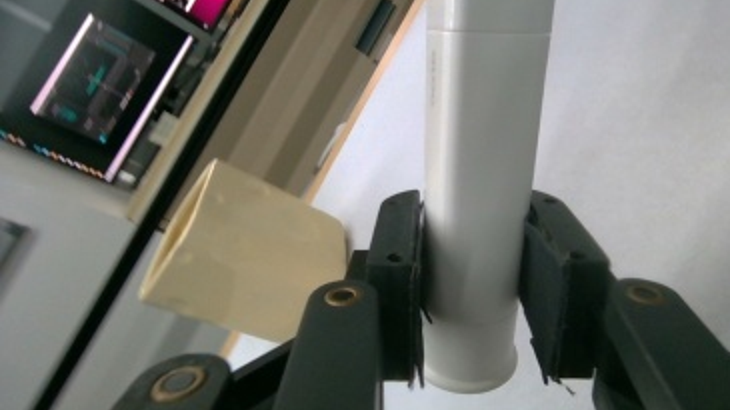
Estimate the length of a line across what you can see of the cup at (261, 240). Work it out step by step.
True span ≈ 9.7 cm
Endpoints: (219, 325), (285, 193)
Span in pixels = sqrt((285 - 219)^2 + (325 - 193)^2) = 148 px
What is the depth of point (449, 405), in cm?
19.0
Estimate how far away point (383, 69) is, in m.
0.521
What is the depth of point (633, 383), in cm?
6.0
